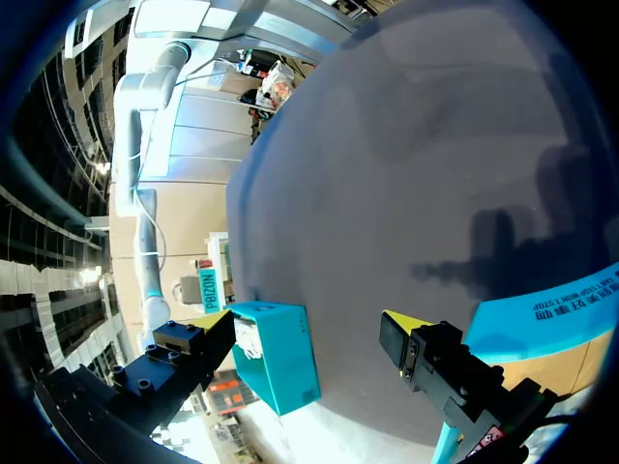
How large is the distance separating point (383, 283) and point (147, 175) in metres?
2.185

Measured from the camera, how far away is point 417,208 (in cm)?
27.6

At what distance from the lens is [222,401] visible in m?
2.936

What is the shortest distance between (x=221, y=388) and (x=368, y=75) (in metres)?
4.747

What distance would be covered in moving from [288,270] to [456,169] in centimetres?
48.0

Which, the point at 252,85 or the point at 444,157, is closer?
the point at 444,157

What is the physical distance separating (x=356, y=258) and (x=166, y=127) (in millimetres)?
2087

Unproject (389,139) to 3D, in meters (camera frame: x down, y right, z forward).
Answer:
(-0.168, 0.140, 0.304)

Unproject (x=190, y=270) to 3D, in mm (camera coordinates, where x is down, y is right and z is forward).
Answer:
(375, -1330, 2018)

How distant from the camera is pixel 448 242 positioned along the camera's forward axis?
0.237 m

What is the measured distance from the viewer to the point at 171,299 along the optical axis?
186.6 centimetres

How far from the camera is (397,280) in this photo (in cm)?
30.6

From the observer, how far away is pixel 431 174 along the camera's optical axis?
0.825 ft

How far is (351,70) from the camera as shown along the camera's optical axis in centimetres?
34.7

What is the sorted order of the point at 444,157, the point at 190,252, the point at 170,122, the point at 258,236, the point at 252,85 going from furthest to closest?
the point at 252,85
the point at 190,252
the point at 170,122
the point at 258,236
the point at 444,157

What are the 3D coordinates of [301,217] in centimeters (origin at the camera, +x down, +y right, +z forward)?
(-5.1, -1.7, 51.7)

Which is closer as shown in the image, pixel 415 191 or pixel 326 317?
pixel 415 191

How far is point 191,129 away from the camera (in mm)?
2051

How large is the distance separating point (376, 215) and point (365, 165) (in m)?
0.096

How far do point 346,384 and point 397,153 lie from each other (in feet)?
1.641

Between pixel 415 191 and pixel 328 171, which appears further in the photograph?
pixel 328 171

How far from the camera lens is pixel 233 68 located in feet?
6.488

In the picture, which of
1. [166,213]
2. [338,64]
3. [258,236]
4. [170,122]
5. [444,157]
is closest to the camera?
[444,157]
